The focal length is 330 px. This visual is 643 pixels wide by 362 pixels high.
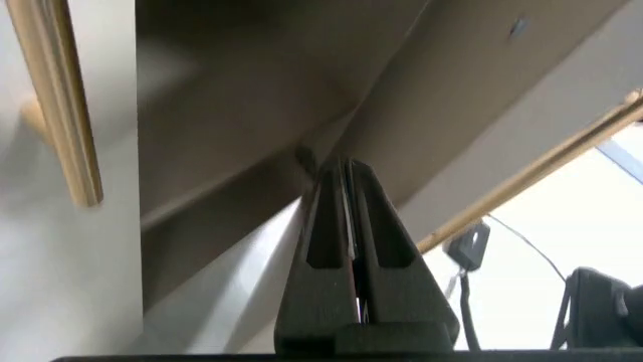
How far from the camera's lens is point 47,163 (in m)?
0.148

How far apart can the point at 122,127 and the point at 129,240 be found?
0.140 m

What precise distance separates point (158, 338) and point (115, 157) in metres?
0.525

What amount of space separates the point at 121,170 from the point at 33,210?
47 mm

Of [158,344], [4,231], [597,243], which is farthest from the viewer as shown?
[597,243]

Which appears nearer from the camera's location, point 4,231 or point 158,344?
point 4,231

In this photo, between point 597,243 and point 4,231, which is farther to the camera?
point 597,243

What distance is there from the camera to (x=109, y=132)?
166 mm

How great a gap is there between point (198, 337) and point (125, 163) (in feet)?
1.737

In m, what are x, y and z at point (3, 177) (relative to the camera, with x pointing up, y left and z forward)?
(0.003, 0.134, 0.136)

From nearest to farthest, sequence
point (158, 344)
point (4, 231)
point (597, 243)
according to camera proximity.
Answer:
point (4, 231) → point (158, 344) → point (597, 243)

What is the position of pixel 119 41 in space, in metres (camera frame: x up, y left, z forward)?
(0.058, 0.082, 0.131)

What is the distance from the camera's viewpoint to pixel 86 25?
0.115 metres

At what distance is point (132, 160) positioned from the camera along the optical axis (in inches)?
7.83

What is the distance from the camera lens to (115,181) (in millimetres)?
200

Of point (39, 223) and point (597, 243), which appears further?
point (597, 243)

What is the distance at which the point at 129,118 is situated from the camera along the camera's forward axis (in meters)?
0.169

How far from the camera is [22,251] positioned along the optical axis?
180mm

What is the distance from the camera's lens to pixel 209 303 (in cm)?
65.3

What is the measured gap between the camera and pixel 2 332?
0.227 m

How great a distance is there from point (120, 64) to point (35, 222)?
0.101m

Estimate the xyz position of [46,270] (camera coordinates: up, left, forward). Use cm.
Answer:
(-5.6, 18.0, 21.1)

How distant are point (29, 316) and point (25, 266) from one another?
0.078 m
